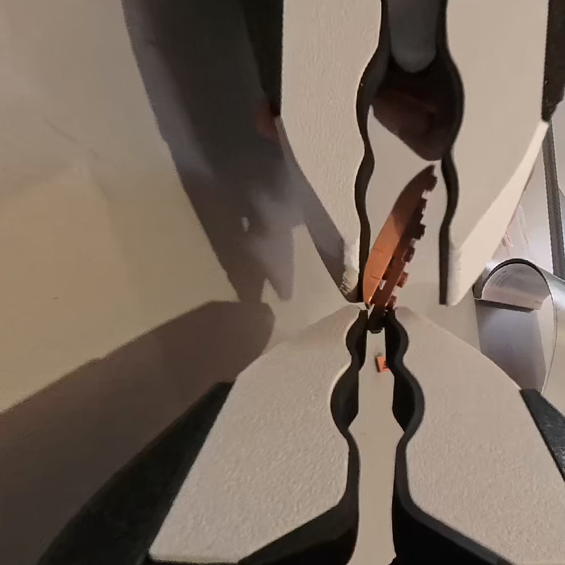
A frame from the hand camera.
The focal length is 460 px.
the point at (x=393, y=279) depth (from camera) ... 5.2 in
farthest of the point at (x=522, y=460) and the point at (x=499, y=349) ... the point at (x=499, y=349)
the point at (x=349, y=517) observed depth ... 2.7 in
farther from camera (the point at (x=156, y=92) vs the point at (x=294, y=94)) ... the point at (x=156, y=92)
Distance (the point at (x=499, y=349), the point at (x=522, y=460)) ... 11.0 in
the point at (x=203, y=445) depth ... 3.2 in
